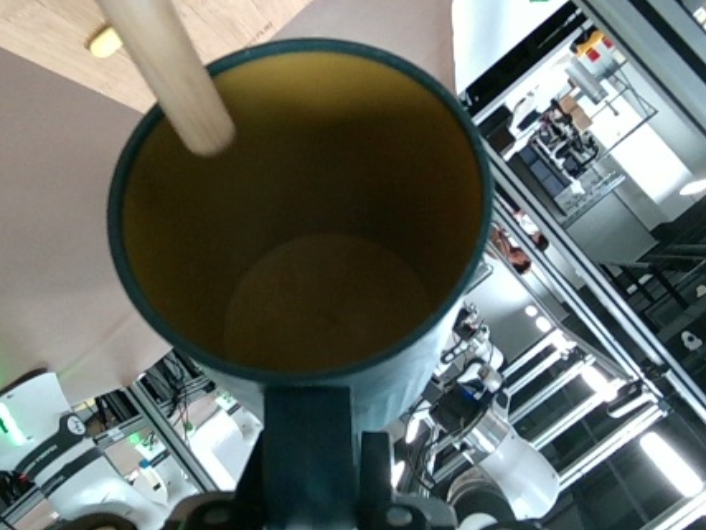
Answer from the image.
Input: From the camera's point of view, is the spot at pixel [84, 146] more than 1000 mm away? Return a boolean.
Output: false
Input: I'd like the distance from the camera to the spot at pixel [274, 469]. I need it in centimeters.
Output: I'd say 12.1 cm.
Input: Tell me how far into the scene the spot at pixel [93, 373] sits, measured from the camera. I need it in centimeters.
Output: Maybe 143.2 cm.
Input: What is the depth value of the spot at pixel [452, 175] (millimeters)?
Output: It's roughly 151 mm from the lens.
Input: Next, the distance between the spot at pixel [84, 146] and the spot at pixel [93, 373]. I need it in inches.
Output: Straight line: 36.6 in.
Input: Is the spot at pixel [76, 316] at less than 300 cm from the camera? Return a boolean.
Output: true
